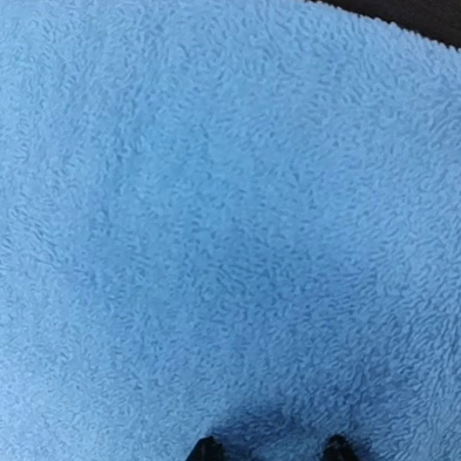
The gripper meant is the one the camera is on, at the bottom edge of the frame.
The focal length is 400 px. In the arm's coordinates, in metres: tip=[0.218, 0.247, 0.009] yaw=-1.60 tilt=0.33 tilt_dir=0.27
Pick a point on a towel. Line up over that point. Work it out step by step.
Towel: at (268, 222)
Spot straight below the gripper: (271, 455)
Offset right in the image ≈ 0.000 m
Offset up in the image ≈ 0.059 m
Image right, in the arm's axes = (cos(yaw), sin(yaw)) = (cos(-1.60), sin(-1.60)) = (-0.029, -1.000)
Image up, in the arm's axes = (-sin(yaw), cos(yaw)) = (1.000, -0.029)
Move = offset right × image right + offset up × image up = 0.000 × (-0.029, -1.000) + 0.059 × (1.000, -0.029) = (0.059, -0.002) m
Target = tip + move = (0.218, 0.247) + (0.059, -0.002) = (0.277, 0.245) m
Length of the move = √(0.059² + (-0.002)²) = 0.059 m
Lined up before moving (within 0.02 m)? 0.059 ≥ 0.02, so no
